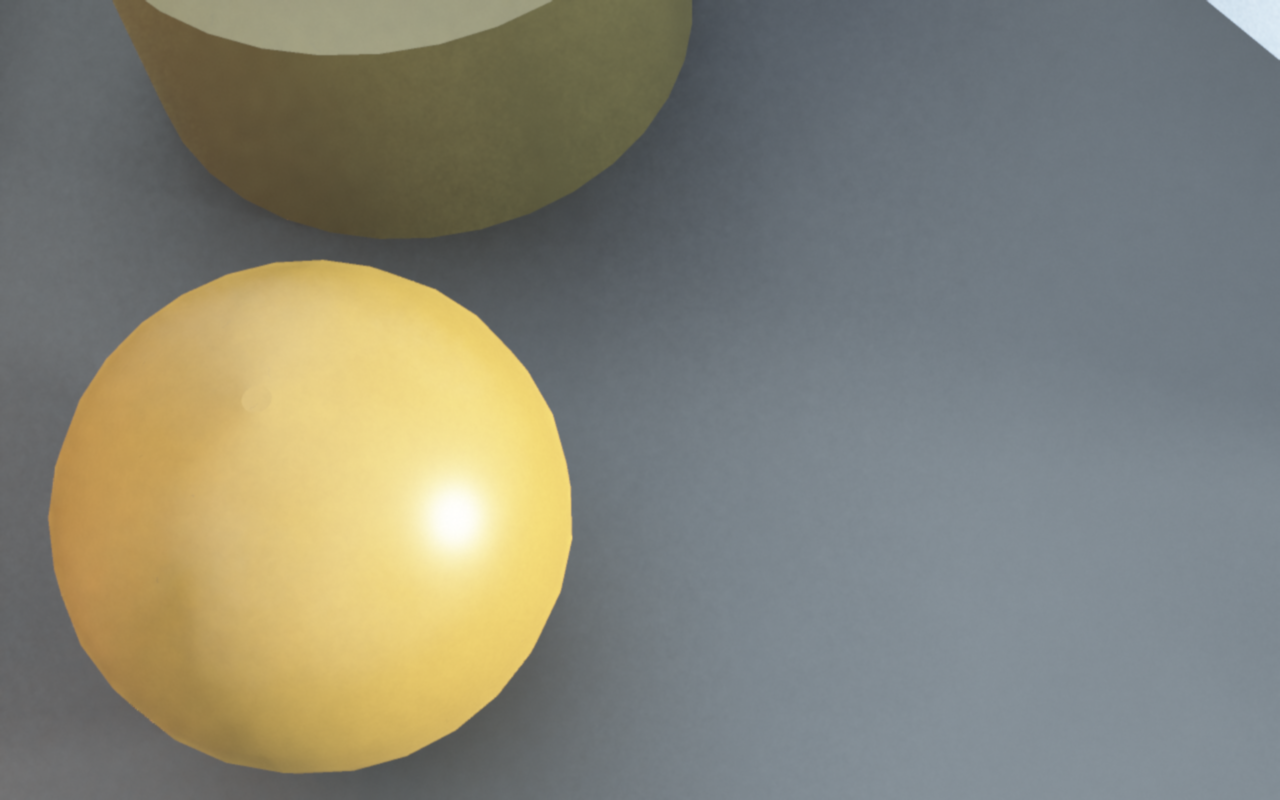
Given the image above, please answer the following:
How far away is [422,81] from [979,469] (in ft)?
0.337

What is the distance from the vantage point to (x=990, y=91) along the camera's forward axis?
281mm

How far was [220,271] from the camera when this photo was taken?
0.883ft

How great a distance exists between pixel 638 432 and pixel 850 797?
65 mm

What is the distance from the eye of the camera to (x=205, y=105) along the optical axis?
252mm

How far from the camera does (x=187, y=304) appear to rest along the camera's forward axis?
19.7 cm

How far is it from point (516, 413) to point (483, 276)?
0.241ft

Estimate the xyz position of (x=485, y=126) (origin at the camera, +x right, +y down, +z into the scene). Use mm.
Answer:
(-24, -42, 248)

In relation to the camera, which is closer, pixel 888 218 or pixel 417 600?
pixel 417 600

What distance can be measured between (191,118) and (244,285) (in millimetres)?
76

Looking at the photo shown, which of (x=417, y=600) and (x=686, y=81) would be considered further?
(x=686, y=81)

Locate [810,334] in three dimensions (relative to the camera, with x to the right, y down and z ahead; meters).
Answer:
(0.028, -0.011, 0.260)

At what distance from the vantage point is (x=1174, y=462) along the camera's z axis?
0.812 feet

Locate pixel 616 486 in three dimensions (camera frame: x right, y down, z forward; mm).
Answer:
(-4, 13, 249)

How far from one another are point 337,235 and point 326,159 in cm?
2.2

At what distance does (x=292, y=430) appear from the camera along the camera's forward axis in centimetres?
18.1

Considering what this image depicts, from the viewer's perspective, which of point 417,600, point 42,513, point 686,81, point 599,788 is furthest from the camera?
point 686,81

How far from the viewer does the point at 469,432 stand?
190 mm

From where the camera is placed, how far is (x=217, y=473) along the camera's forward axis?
0.588 ft

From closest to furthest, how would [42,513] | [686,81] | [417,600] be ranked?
[417,600]
[42,513]
[686,81]

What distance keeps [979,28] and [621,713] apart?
0.459 ft

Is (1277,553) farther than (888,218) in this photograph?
No

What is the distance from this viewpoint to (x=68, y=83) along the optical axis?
288 mm
